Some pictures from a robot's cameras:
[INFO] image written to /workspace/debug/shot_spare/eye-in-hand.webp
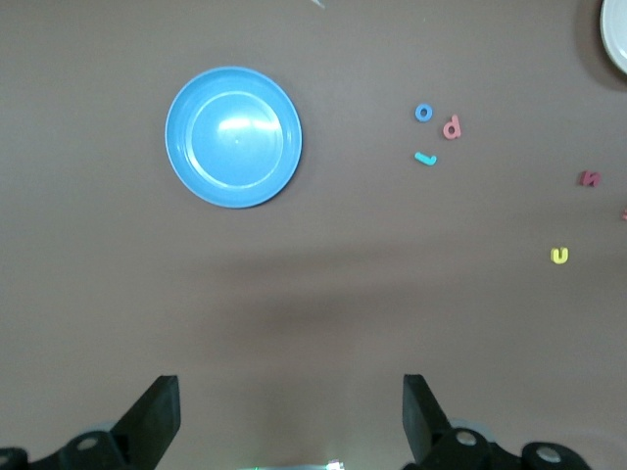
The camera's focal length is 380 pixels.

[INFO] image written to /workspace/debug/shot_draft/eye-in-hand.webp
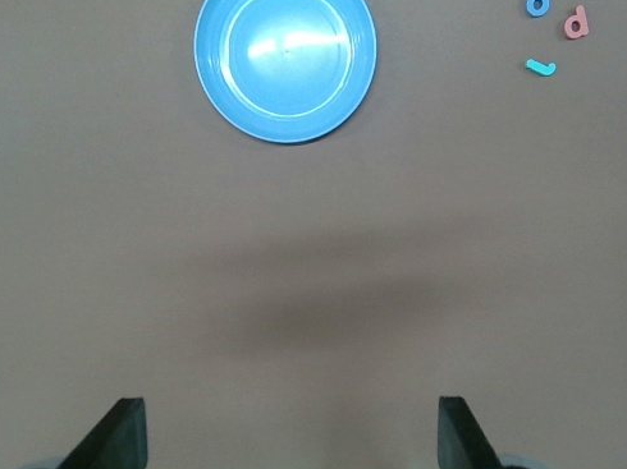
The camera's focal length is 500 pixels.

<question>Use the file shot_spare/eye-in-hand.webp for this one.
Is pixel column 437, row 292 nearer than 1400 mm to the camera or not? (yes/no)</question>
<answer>Yes</answer>
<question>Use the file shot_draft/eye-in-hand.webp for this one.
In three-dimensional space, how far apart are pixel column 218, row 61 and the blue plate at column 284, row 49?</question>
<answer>75 mm</answer>
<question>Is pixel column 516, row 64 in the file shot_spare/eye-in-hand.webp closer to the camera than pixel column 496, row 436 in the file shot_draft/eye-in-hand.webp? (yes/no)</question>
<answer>Yes</answer>
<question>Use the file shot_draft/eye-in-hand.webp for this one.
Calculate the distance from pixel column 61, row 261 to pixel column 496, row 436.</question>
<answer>603 mm</answer>
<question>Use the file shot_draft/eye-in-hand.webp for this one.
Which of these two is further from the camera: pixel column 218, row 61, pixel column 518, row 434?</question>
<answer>Pixel column 518, row 434</answer>
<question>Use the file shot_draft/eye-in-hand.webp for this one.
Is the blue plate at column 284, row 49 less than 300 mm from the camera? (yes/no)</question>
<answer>No</answer>
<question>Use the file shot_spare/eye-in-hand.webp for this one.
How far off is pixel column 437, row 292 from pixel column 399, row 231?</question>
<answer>121 mm</answer>
